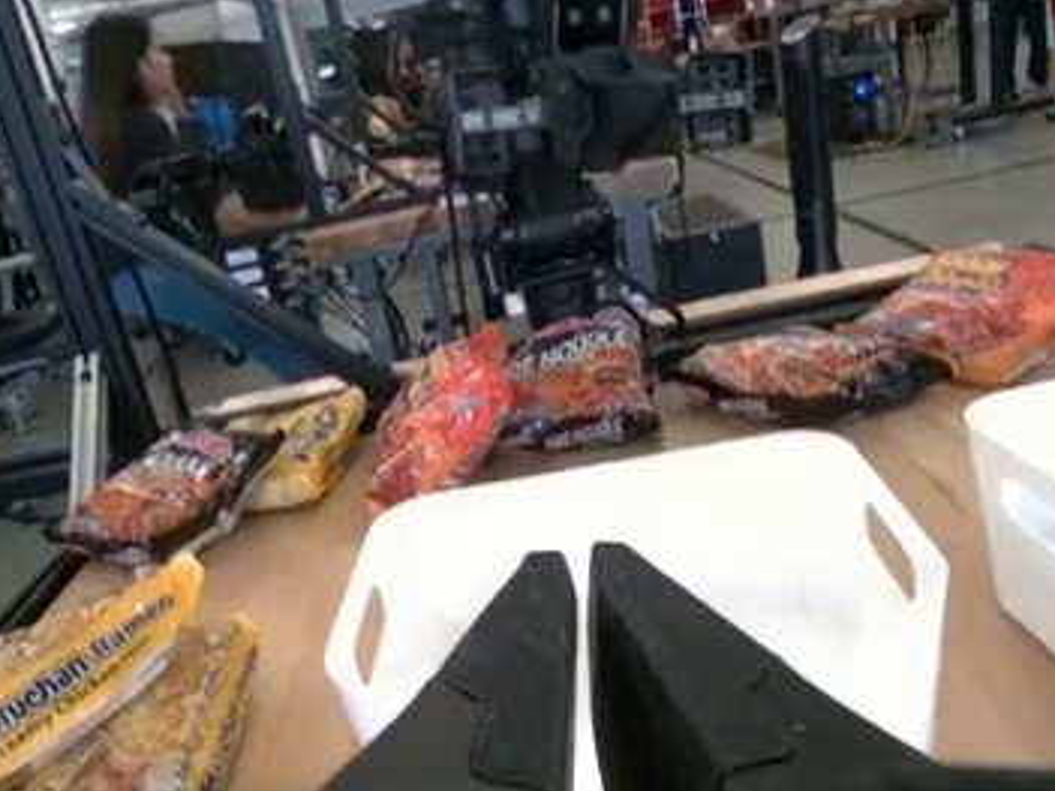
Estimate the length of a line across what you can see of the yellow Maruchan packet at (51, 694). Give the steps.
Physical size ~ 4.7 cm
Endpoints: (16, 638), (80, 739)
Apparent size = sqrt((80 - 16)**2 + (739 - 638)**2) = 120 px
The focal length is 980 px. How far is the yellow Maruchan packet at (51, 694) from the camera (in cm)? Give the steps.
Distance from the camera = focal length * physical size / apparent size = 980 * 4.7 / 120 = 38.4 cm
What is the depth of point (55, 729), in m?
0.37
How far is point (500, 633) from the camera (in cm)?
8.3
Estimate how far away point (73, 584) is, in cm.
62.8
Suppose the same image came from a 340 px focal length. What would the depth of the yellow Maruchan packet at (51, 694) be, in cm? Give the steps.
Distance from the camera = focal length * physical size / apparent size = 340 * 4.7 / 120 = 13.3 cm
